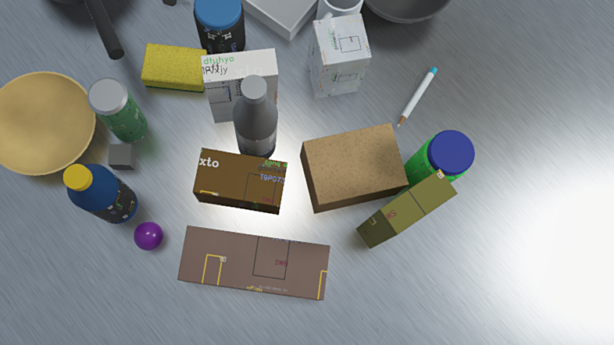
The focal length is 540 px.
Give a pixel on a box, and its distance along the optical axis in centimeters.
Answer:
(337, 55), 75.5 centimeters

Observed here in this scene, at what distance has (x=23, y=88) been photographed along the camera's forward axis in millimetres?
815

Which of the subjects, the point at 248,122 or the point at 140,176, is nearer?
the point at 248,122

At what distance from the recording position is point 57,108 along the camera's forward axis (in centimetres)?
83.3

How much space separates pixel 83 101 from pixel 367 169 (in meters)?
0.44

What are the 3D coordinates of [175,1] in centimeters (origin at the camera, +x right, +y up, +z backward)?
(-21.6, 28.0, -89.1)

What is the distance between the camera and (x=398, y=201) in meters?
0.66

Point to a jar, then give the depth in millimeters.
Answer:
[219, 19], 767 millimeters

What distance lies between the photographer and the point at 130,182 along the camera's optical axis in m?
0.82

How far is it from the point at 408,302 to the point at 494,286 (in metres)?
0.13

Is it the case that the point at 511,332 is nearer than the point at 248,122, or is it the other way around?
the point at 248,122

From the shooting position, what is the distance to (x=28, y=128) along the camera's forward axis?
82.2cm

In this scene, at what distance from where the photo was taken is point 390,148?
77.9 centimetres

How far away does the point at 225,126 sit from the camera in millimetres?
851

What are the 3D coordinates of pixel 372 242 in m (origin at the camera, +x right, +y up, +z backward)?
(0.094, -0.101, -0.783)

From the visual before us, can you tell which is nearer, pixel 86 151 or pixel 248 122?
pixel 248 122

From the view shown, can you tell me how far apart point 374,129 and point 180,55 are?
320 mm

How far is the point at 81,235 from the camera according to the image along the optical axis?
2.607 ft

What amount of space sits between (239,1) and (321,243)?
1.219ft
